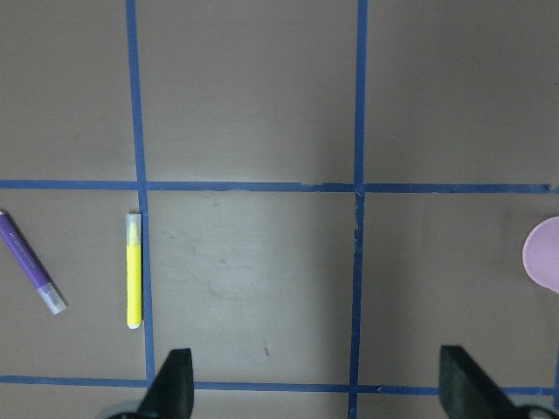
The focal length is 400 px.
Relative to the camera, the surface at (120, 76) sits at a depth of 434mm.
The surface at (247, 298) lies at roughly 469mm from the camera.
The surface at (486, 305) is at a depth of 463mm.
The distance between the lens and the surface at (295, 203) is 451mm.
The surface at (386, 46) sits 424mm from the camera.
